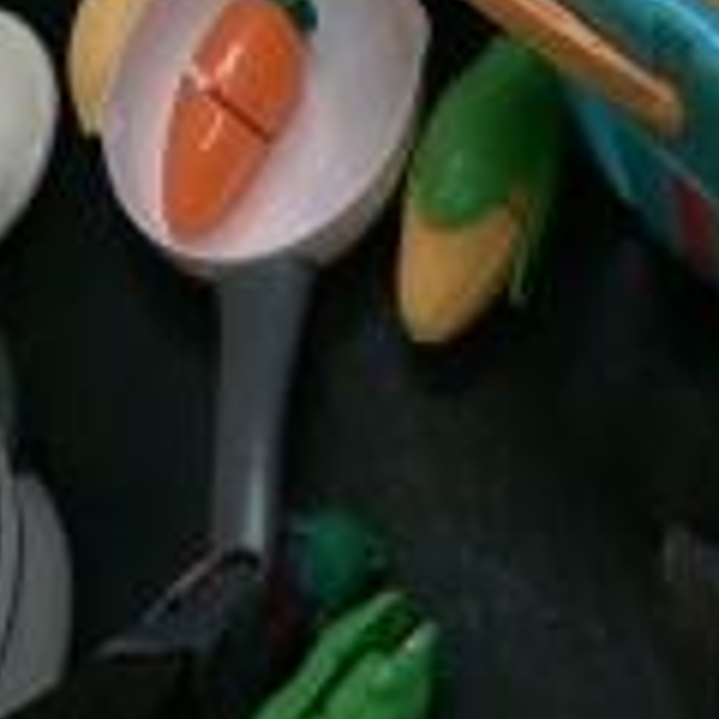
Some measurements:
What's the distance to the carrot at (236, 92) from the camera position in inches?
13.6

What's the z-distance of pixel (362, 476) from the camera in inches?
12.2

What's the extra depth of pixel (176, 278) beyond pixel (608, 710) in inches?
4.0

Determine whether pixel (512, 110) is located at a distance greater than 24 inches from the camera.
No.

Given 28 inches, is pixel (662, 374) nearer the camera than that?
Yes.

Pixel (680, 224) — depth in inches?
10.8

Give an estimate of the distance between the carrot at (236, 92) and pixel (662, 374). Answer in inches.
6.5

